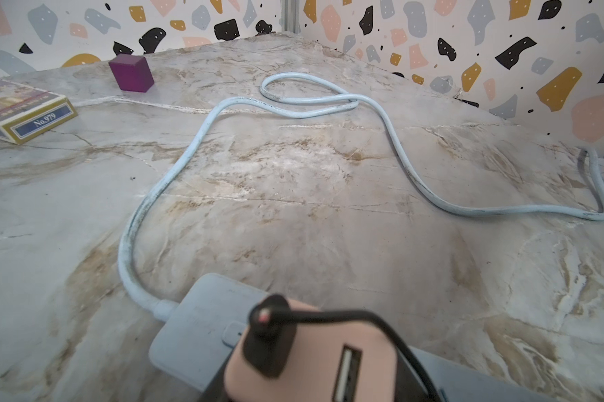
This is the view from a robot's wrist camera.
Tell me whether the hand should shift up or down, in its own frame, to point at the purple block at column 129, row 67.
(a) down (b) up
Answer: b
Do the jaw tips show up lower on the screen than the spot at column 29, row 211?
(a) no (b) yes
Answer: b
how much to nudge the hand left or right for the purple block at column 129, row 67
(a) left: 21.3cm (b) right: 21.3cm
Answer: a
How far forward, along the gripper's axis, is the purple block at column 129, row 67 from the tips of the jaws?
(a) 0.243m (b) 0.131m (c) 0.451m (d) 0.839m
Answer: a
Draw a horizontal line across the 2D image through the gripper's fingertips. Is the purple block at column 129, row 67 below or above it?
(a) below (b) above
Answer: b
